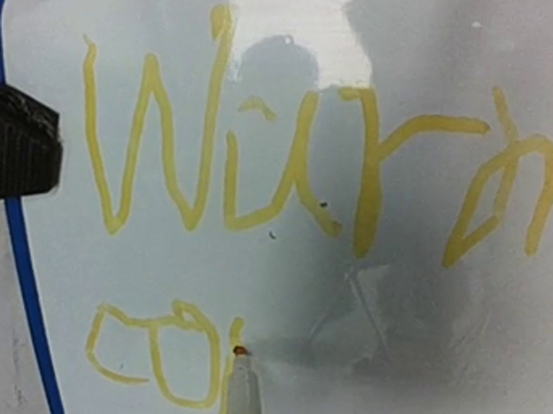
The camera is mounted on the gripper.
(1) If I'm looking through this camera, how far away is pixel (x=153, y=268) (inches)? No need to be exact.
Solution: 6 inches.
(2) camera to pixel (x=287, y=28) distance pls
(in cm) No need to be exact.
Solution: 11 centimetres.
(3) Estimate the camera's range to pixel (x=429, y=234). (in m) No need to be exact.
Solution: 0.12 metres.
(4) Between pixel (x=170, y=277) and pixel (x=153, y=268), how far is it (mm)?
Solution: 5 millimetres.
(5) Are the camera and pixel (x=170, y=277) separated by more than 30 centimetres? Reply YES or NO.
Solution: NO.
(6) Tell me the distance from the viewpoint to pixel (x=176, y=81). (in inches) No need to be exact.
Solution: 5 inches.
